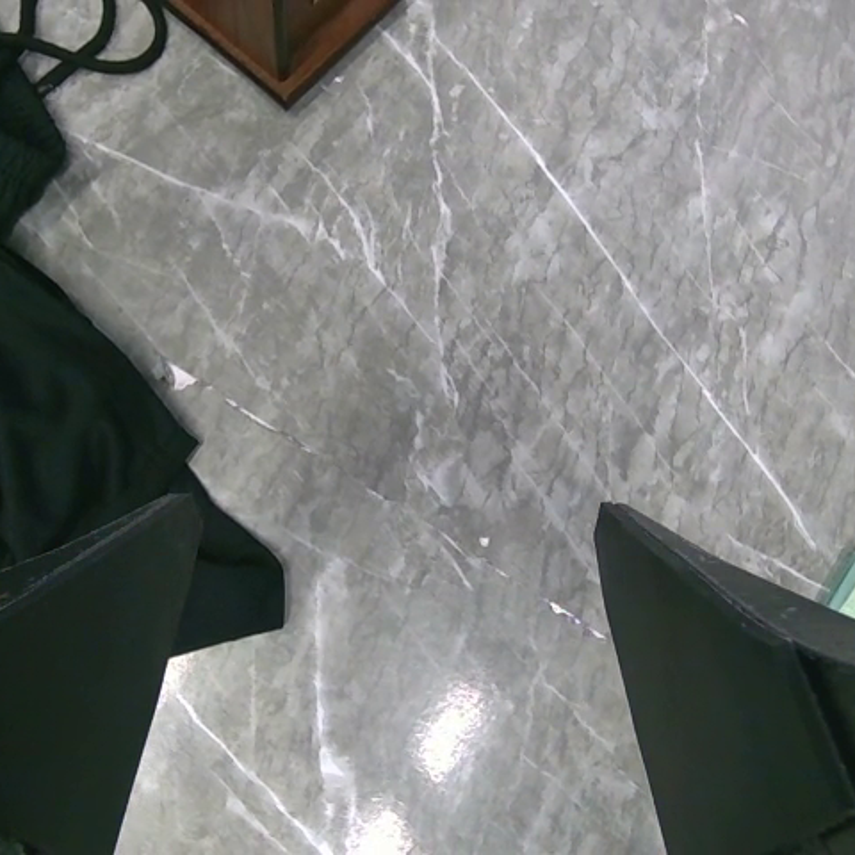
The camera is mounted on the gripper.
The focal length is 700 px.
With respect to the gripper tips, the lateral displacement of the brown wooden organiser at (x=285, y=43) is 6cm to the left.
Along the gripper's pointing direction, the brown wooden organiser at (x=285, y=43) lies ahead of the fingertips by 24cm.
